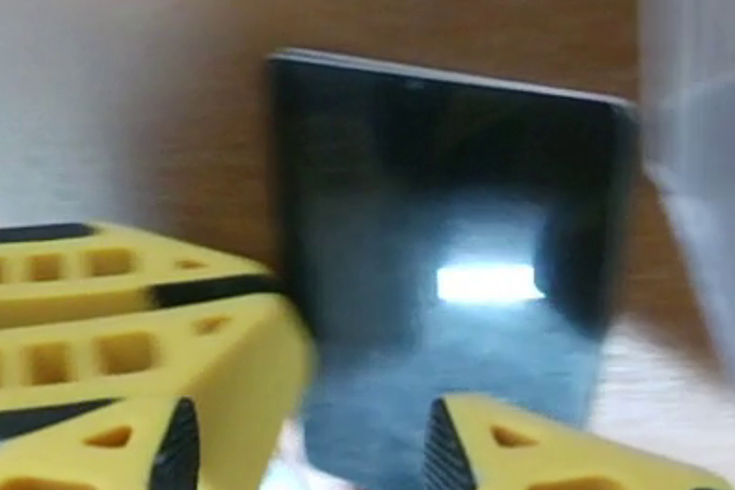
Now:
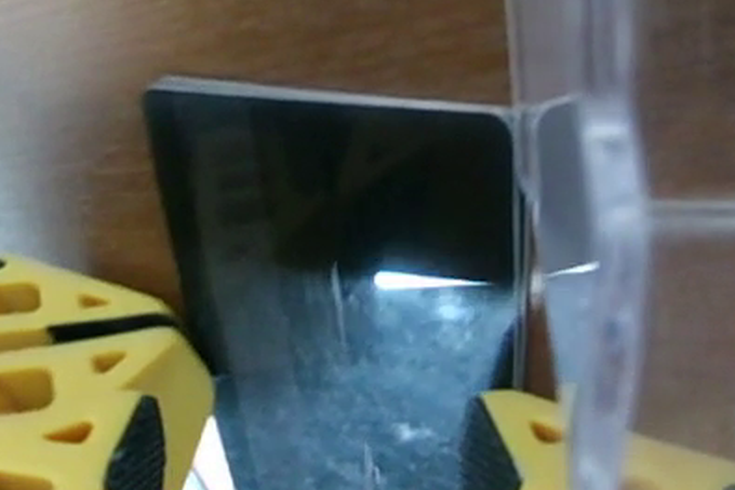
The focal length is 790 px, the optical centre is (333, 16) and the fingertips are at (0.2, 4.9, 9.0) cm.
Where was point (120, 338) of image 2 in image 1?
[221, 303]
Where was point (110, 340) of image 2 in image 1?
[211, 305]
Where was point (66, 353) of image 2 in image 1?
[167, 317]
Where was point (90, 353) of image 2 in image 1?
[191, 317]
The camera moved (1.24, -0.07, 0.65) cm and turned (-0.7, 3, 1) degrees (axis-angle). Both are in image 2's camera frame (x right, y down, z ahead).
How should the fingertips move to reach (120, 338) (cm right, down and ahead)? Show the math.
Same point in image 1: (221, 303)
Lens distortion: too large to triangulate
Estimated depth ~ 10.7 cm
Right of the camera ~ -3.2 cm
Down from the camera ~ 4.8 cm
From the fingertips = (right, down, depth) - fingertips = (-3.2, 4.8, 10.7) - (0.2, 4.9, 9.0) = (-3.4, -0.1, 1.7) cm
Between the fingers? no
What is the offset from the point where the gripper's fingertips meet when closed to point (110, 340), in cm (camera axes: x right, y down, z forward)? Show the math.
Same point in image 1: (211, 305)
Lens distortion: too large to triangulate
Estimated depth ~ 10.6 cm
Right of the camera ~ -3.3 cm
Down from the camera ~ 4.8 cm
From the fingertips = (right, down, depth) - fingertips = (-3.3, 4.8, 10.6) - (0.2, 4.9, 9.0) = (-3.5, -0.1, 1.6) cm
Between the fingers? maybe
